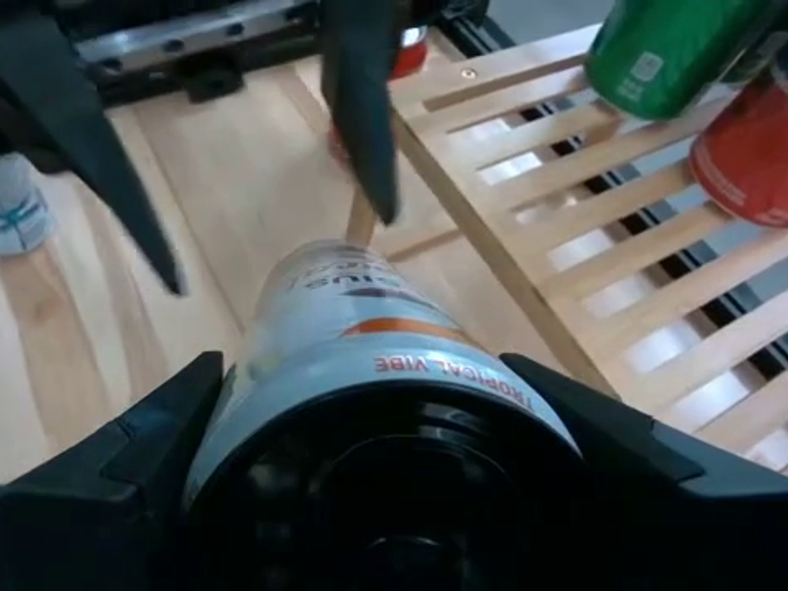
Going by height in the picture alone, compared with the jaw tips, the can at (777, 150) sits higher.
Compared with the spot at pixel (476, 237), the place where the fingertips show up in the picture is lower.
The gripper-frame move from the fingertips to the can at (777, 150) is 18.3 cm to the right, 3.2 cm up and 14.0 cm forward.
